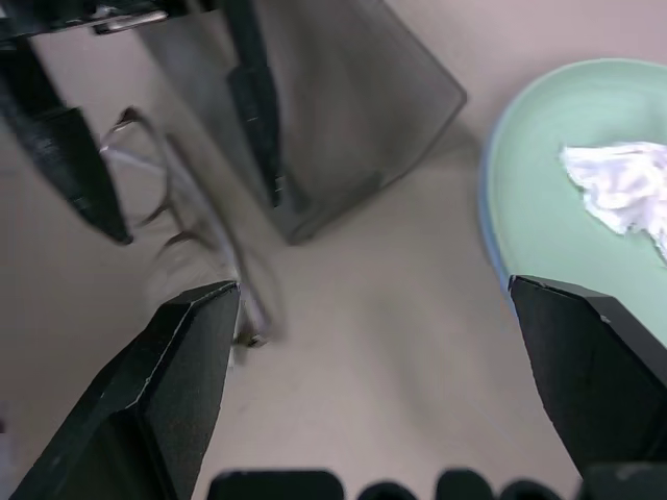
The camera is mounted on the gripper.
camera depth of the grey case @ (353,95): 22.0 cm
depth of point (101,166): 14.2 cm
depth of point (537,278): 9.7 cm
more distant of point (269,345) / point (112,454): Point (269,345)
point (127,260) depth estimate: 18.3 cm
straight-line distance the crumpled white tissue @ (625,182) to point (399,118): 11.9 cm
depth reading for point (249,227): 19.4 cm
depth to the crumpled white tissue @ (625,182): 20.5 cm
